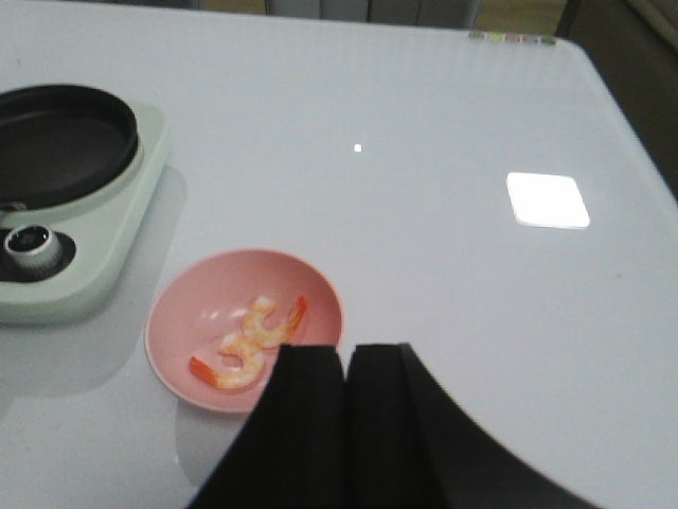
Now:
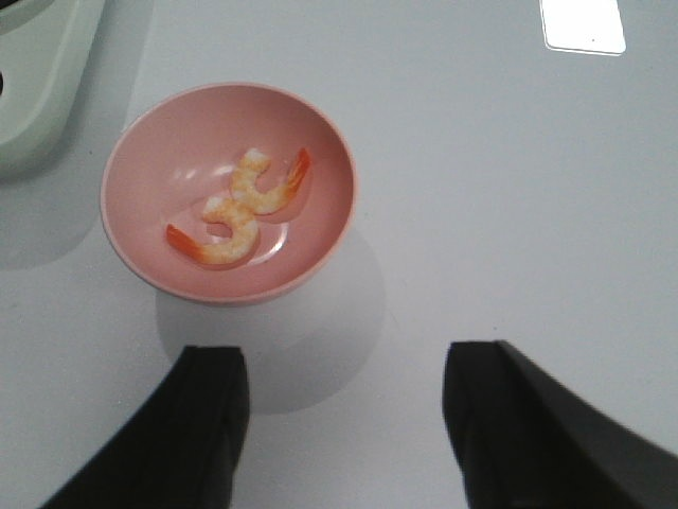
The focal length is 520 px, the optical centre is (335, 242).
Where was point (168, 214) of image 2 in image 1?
[192, 348]
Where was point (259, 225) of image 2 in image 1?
[264, 356]
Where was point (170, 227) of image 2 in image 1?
[192, 358]
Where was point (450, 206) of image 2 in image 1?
[421, 342]
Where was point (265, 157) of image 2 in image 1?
[271, 302]
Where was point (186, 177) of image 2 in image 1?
[209, 319]
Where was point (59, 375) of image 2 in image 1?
[90, 490]
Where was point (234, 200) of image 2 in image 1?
[245, 337]
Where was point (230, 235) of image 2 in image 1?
[241, 365]
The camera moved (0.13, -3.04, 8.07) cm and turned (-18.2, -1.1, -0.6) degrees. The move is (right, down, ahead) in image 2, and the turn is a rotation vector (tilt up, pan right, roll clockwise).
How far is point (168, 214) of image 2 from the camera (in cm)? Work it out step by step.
In image 1: (192, 348)
Lens distortion: small
With the camera's turn undone = (192, 348) rotated by (18.2, 1.1, 0.6) degrees = (204, 180)
Parallax in x = 204 - 168 = 36 px
Pixels from centre = 204 - 335 = -131 px
Depth = (focal length * move right - pixels from centre * move ahead) / parallax = (520 * 0.13 - (-131) * 8.07) / 36 = (67.6 - (-1057.17)) / 36 = 1124.77 / 36 = 31.2 cm
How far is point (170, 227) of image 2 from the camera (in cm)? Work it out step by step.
In image 1: (192, 358)
Lens distortion: small
With the camera's turn undone = (192, 358) rotated by (18.2, 1.1, 0.6) degrees = (205, 189)
Parallax in y = 189 - 227 = -38 px
Pixels from centre = 189 - 242 = -53 px
Depth = (focal length * move down - pixels from centre * move ahead) / parallax = (520 * (-3.04) - (-53) * 8.07) / (-38) = (-1580.8 - (-427.71)) / (-38) = -1153.09 / (-38) = 30.3 cm
